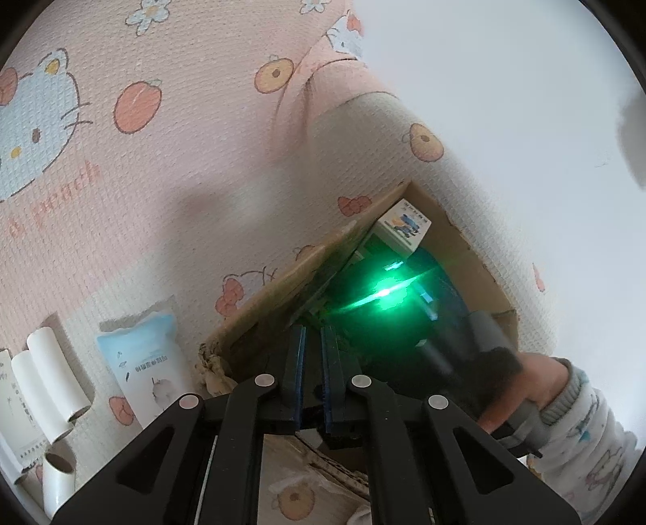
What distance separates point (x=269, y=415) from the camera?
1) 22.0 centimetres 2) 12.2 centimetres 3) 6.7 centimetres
3
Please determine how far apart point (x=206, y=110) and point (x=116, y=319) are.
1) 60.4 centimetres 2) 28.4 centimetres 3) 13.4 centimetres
2
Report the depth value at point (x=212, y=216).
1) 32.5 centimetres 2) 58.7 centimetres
1
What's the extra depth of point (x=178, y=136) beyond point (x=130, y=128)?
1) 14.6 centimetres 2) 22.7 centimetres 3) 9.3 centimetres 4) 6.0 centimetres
4
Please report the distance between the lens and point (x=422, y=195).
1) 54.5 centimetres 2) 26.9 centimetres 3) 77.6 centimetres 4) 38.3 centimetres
2
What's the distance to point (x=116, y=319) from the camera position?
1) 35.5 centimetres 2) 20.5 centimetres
2
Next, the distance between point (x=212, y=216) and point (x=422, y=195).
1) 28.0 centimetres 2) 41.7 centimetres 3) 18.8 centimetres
1
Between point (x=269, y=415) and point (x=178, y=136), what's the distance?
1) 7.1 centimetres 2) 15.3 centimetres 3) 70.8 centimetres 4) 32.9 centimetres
4
